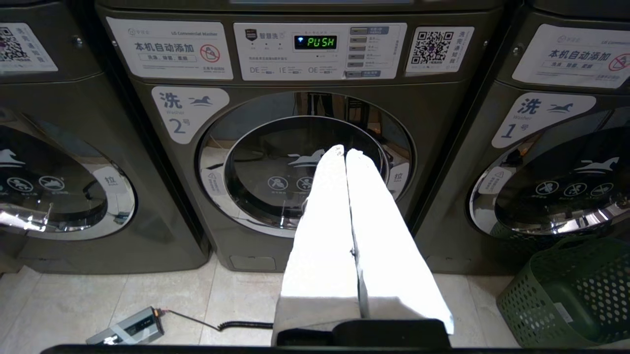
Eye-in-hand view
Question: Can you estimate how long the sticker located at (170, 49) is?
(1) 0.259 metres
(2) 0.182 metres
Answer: (2)

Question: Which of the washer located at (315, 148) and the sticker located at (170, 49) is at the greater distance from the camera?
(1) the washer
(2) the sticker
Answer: (1)

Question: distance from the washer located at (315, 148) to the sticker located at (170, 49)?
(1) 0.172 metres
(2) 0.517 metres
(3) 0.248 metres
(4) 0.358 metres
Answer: (4)

